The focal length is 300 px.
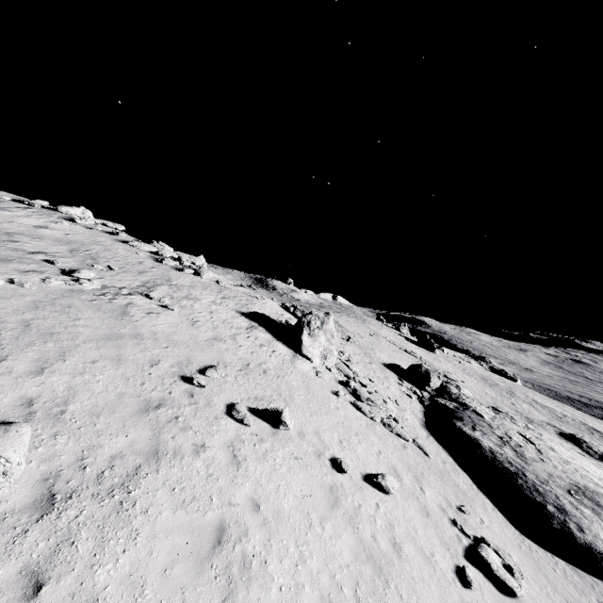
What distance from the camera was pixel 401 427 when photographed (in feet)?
55.2

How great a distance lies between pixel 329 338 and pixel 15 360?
1572 cm

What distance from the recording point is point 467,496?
13367 millimetres

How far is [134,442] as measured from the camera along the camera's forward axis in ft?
24.4

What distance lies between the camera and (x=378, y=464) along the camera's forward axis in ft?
39.1

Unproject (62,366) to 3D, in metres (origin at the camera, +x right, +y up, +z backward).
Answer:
(-7.04, -1.90, -8.89)

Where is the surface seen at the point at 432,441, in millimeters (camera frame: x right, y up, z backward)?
(7683, -8179, -17625)

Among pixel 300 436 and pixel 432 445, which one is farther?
pixel 432 445

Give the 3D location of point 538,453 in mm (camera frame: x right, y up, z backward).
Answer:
(14614, -9384, -18594)

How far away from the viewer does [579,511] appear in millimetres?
14109

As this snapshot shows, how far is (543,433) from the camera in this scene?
27594 millimetres

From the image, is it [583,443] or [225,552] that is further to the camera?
[583,443]

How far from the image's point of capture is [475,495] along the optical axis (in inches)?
546

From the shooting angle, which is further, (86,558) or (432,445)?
(432,445)

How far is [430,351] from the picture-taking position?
57.4 meters

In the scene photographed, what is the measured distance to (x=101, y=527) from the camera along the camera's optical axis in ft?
17.8

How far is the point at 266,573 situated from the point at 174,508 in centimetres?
224

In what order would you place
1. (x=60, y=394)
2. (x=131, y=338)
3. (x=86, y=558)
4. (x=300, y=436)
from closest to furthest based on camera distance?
(x=86, y=558), (x=60, y=394), (x=300, y=436), (x=131, y=338)

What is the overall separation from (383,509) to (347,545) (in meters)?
2.51

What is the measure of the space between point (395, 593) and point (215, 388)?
766 cm

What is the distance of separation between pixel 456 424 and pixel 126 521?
65.2 feet

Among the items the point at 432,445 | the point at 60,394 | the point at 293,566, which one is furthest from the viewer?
the point at 432,445

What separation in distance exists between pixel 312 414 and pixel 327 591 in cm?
682
